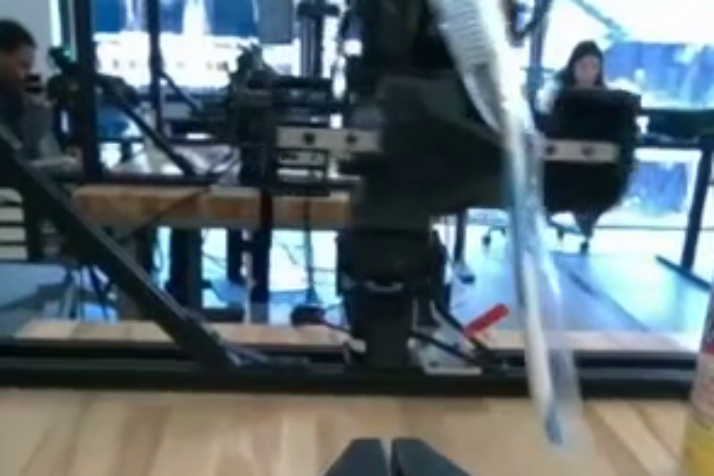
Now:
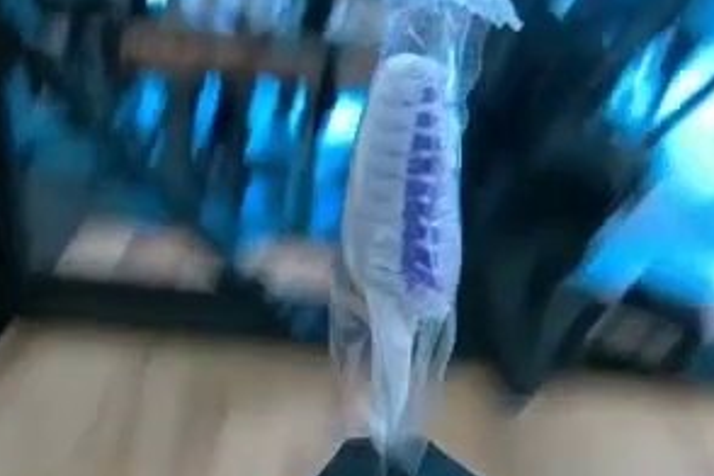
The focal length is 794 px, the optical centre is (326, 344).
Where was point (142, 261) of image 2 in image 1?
[94, 329]
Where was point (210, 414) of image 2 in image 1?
[148, 437]
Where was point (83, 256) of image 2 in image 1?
[32, 333]
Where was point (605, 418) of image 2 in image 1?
[520, 417]
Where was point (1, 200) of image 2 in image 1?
out of view
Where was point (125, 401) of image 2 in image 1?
[67, 433]
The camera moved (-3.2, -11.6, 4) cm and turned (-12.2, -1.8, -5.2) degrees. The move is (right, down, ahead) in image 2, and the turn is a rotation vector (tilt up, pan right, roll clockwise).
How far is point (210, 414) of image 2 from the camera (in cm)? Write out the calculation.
Match in image 1: (148, 437)
Lens distortion: small
Without the rotation = (148, 437) rotated by (12.2, 1.8, 5.2) degrees = (174, 252)
Shift in y = 252 - 414 = -162 px
Pixels from centre = 252 - 344 = -92 px
Depth = (focal length * move down - pixels from centre * move ahead) / shift = (794 * (-11.6) - (-92) * 4) / (-162) = (-9210.4 - (-368)) / (-162) = -8842.4 / (-162) = 54.6 cm
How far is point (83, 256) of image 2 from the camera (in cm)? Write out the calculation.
Match in image 1: (32, 333)
Lens distortion: small
Without the rotation = (32, 333) rotated by (12.2, 1.8, 5.2) degrees = (62, 136)
Shift in y = 136 - 256 = -120 px
Pixels from centre = 136 - 344 = -208 px
Depth = (focal length * move down - pixels from centre * move ahead) / shift = (794 * (-11.6) - (-208) * 4) / (-120) = (-9210.4 - (-832)) / (-120) = -8378.4 / (-120) = 69.8 cm
